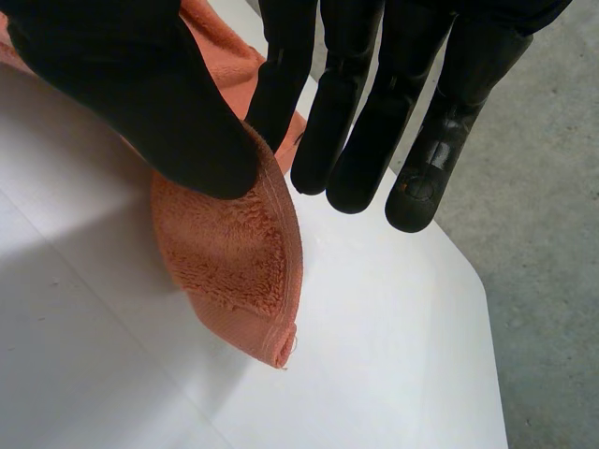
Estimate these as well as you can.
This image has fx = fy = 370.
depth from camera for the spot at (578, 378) 65.1 centimeters, roughly.
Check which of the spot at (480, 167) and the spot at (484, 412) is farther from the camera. The spot at (480, 167) is further.
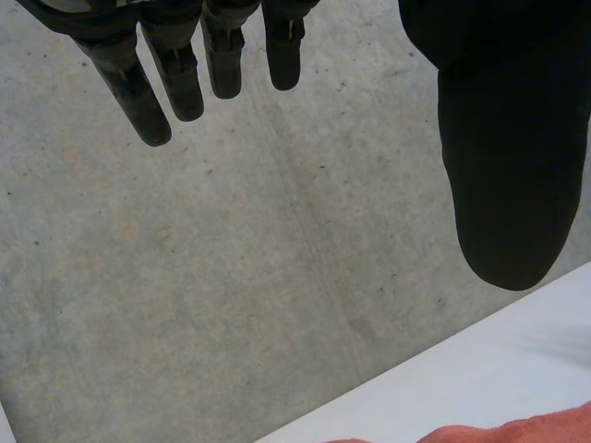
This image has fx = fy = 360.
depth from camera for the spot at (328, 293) 70.8 centimeters, roughly.
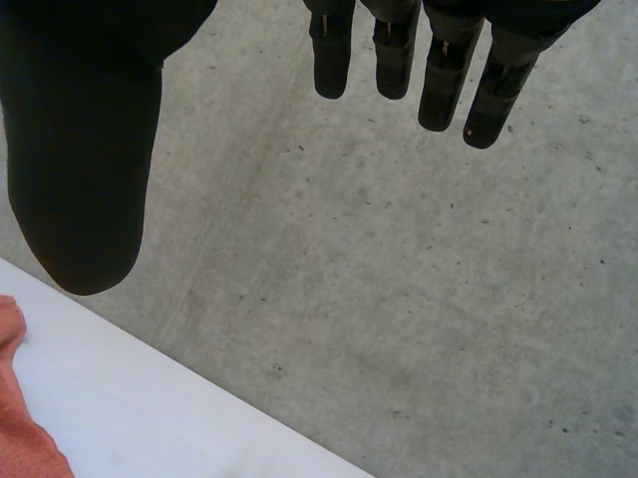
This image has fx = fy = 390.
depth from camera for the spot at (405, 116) 64.2 centimeters, roughly.
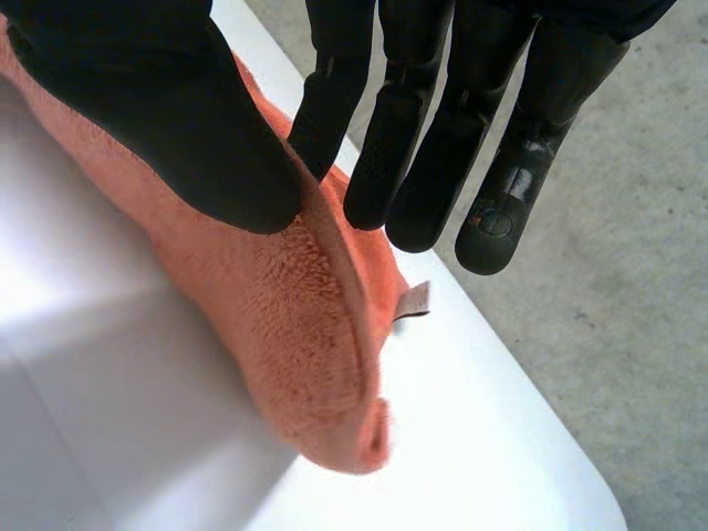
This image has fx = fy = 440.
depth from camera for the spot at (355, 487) 24.1 centimeters, roughly.
